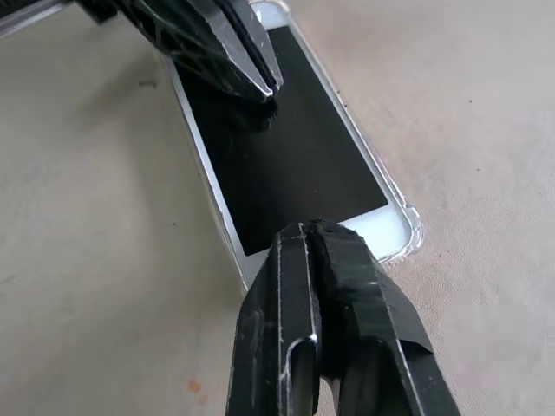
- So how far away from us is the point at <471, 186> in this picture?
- Looks like 12.6 centimeters.
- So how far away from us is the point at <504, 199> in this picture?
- Looks like 12.3 centimeters.
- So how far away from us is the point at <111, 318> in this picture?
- Looks like 11.2 centimeters.
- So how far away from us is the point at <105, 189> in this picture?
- Looks like 13.3 centimeters.
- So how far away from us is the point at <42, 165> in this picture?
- Looks like 14.0 centimeters.
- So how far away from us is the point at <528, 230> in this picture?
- Looks like 11.7 centimeters.
